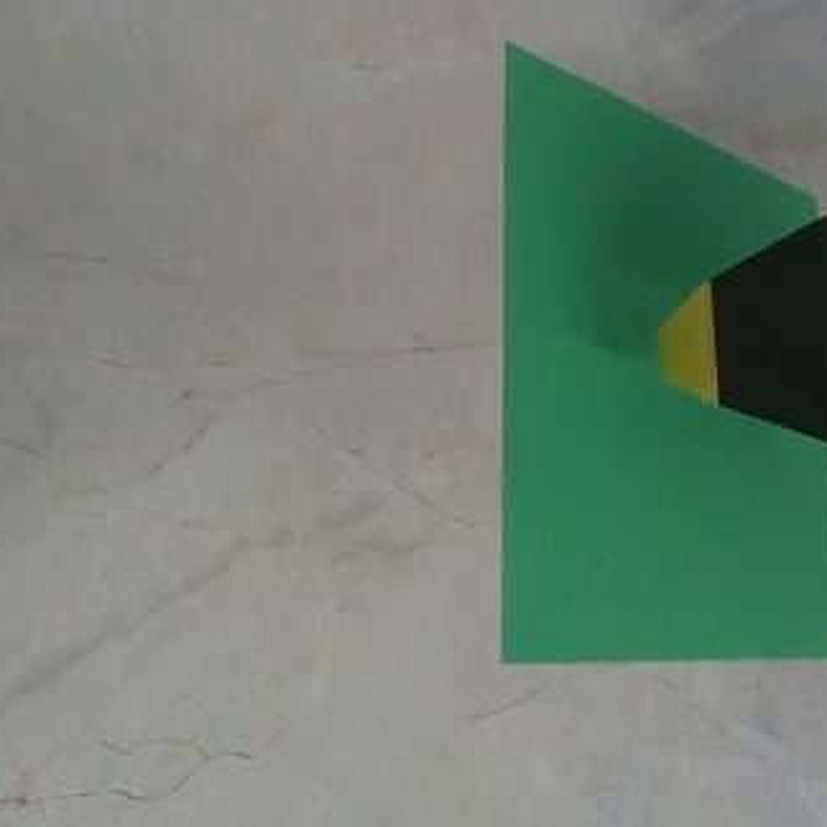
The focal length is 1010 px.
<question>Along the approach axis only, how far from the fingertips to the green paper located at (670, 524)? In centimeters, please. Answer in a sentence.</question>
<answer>Measured along the approach axis, the fingertips are short of the green paper located at (670, 524) by 20.4 centimeters.</answer>
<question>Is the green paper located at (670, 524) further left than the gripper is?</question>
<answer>no</answer>
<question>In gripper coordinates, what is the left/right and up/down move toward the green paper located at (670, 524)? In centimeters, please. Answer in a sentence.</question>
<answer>The sideways and vertical offset from the gripper's axis to the green paper located at (670, 524) is 10.3 centimeters to the right and 12.4 centimeters down.</answer>
